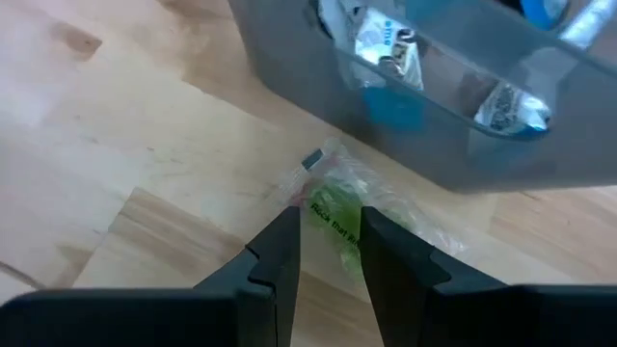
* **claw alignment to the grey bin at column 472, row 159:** 1.5 inches right, 1.0 inches up
